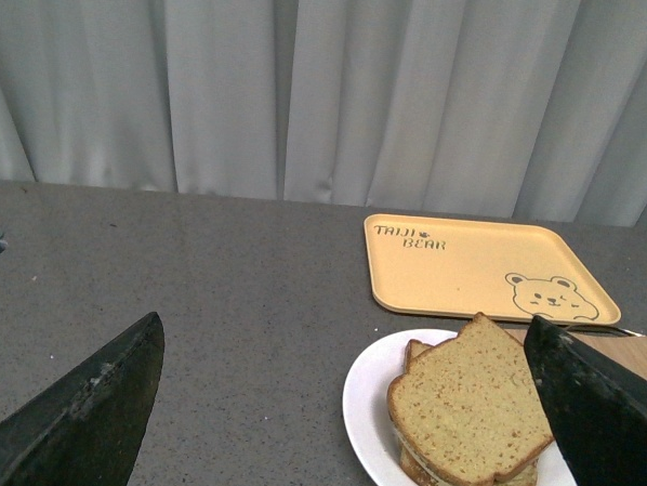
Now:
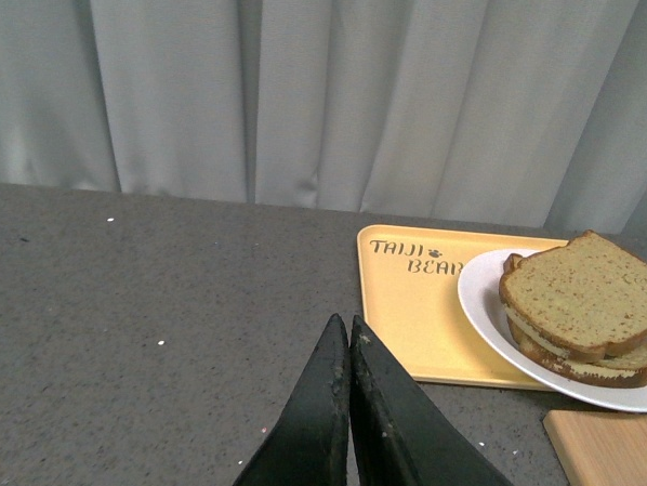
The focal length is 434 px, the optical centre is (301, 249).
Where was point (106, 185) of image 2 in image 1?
[166, 187]
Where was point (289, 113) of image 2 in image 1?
[311, 128]
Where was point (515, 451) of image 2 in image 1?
hidden
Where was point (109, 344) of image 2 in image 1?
[189, 291]
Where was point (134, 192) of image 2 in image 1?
[188, 192]
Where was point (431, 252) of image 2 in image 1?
[421, 234]
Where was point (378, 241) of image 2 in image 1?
[380, 226]
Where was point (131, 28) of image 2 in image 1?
[196, 67]
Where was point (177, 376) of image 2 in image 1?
[240, 309]
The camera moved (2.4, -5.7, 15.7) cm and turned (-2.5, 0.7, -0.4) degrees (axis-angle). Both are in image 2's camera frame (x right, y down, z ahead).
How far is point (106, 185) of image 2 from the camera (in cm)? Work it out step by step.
In image 1: (166, 187)
Lens distortion: small
Without the rotation = (166, 187) rotated by (2.5, -0.7, 0.4) degrees = (160, 166)
Parallax in x = 160 - 106 = 54 px
Pixels from centre = 160 - 301 = -141 px
Depth = (focal length × move right - pixels from centre × move ahead) / parallax = (434 × 2.4 - (-141) × 15.7) / 54 = (1041.6 - (-2213.7)) / 54 = 3255.3 / 54 = 60.3 cm
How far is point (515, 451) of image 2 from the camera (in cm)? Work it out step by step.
In image 1: hidden, so can't triangulate
Estimated depth ≈ 32.7 cm
